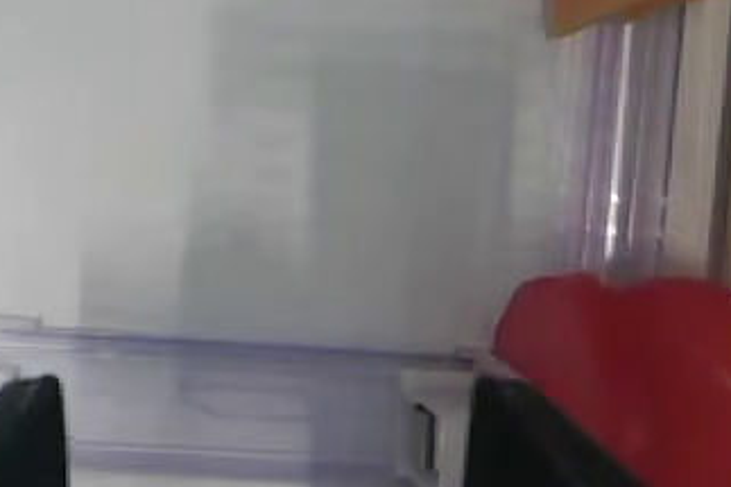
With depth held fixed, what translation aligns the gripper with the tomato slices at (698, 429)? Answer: Move 3.4 inches right and 2.3 inches down.
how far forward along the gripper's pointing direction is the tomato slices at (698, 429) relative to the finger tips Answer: Looks like 3.2 inches.
